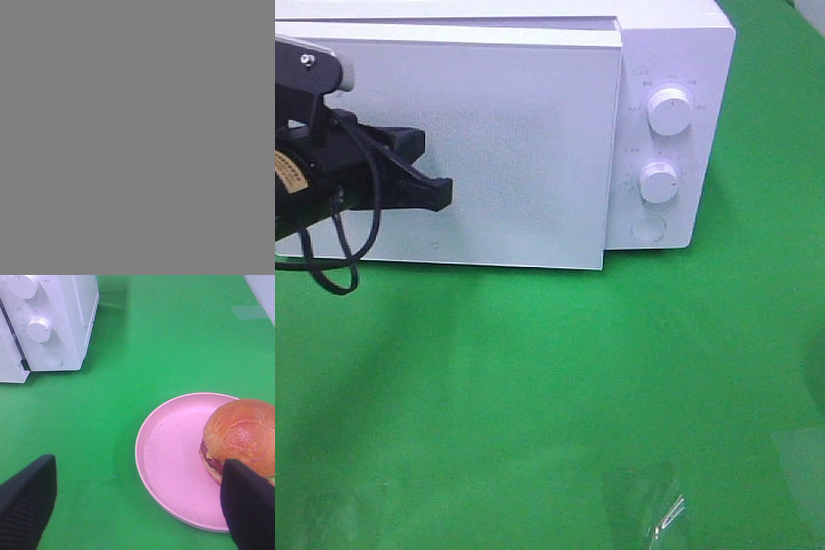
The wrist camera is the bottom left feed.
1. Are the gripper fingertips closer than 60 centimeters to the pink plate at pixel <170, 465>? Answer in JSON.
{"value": true}
